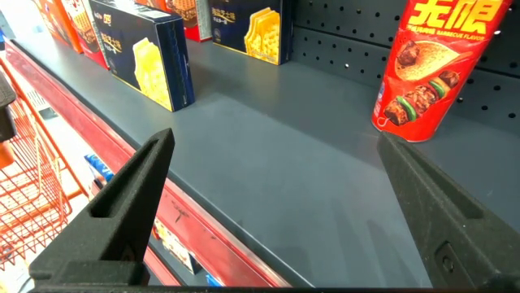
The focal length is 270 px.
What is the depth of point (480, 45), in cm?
23.3
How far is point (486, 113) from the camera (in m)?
0.35
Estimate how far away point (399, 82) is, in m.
0.29
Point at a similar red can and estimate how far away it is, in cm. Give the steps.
Pixel: (448, 28)
Opposite edges: (396, 38), (467, 77)
Size in the image = √((467 − 396)² + (77 − 38)²) = 81 px
Physical size ≈ 7.7 cm
Distance = focal length × physical size ÷ size in the image = 270 × 7.7 ÷ 81 = 25.7 cm
